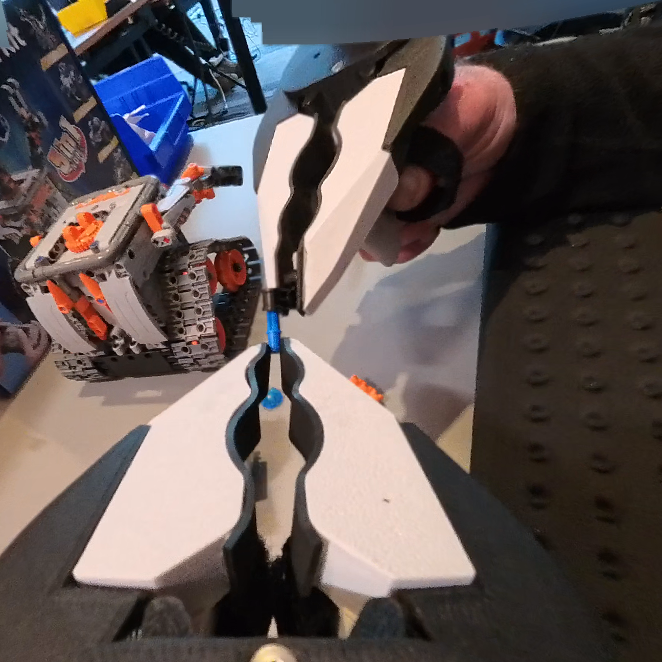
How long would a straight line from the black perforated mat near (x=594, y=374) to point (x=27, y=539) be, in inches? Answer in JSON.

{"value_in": 9.6}

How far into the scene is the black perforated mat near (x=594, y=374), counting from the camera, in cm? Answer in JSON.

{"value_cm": 22.4}

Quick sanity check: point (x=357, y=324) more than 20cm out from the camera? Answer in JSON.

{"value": true}

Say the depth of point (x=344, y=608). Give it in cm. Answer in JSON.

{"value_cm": 6.7}

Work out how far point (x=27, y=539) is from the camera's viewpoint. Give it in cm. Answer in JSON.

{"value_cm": 5.8}

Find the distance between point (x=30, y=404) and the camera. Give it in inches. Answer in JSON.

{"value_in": 13.3}

